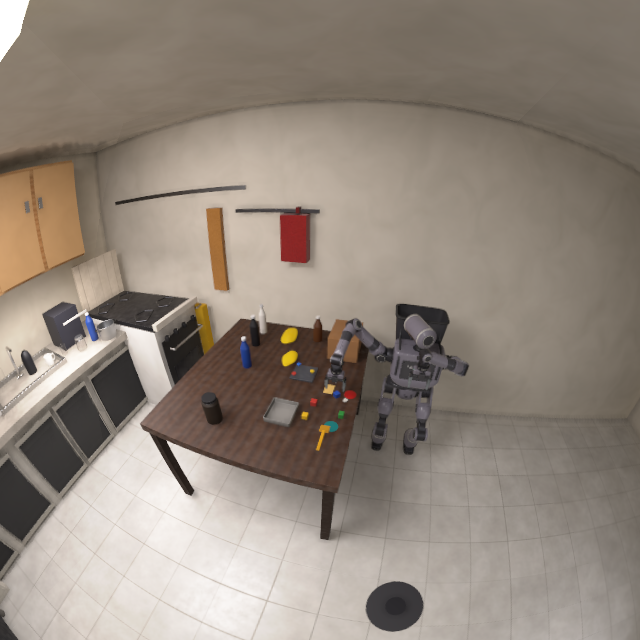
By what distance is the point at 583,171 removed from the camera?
1429 millimetres

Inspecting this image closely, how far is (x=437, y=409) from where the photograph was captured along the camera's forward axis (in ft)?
9.197

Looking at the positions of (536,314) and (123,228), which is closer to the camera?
(536,314)

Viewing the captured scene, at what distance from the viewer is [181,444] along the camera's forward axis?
1.404 metres

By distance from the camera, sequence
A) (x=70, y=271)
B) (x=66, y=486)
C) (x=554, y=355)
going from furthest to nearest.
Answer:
(x=70, y=271)
(x=554, y=355)
(x=66, y=486)

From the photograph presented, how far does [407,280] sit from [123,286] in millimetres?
3360

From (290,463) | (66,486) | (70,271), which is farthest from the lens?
(70,271)

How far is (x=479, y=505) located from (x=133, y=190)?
14.645 feet

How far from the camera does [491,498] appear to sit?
1807mm

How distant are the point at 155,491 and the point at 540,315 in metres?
3.637

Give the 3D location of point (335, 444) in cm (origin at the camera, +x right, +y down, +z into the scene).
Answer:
(8.2, 65.8, 144.3)

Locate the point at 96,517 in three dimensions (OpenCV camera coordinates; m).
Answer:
(-1.818, 1.606, 1.475)

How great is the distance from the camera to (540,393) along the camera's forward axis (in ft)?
7.889

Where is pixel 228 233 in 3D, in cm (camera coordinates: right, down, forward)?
(-83.1, -78.6, 247.9)

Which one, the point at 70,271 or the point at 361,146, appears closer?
the point at 361,146

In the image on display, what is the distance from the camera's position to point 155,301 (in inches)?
104.83

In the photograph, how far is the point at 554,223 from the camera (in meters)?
1.715

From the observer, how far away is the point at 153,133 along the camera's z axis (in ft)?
7.048

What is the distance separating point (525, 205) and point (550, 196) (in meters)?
0.256

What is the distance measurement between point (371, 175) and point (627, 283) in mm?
2673

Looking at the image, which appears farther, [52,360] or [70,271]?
[70,271]

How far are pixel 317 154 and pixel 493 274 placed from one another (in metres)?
1.693

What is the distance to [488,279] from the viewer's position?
6.864 feet
